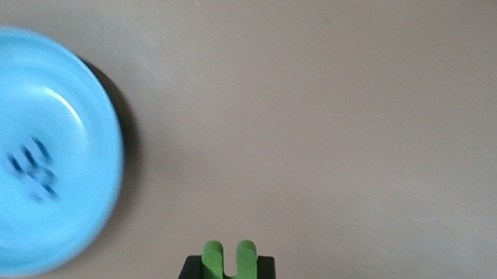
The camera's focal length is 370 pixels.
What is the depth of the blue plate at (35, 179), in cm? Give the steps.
Physical size ≈ 19.3 cm
Edge pixels: (35, 34), (35, 273)
Size in pixels = 273 - 34 = 239 px
Distance from the camera = focal length * physical size / size in pixels = 370 * 19.3 / 239 = 29.9 cm
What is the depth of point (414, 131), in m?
0.299
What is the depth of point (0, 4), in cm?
31.3
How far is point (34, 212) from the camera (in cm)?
30.9
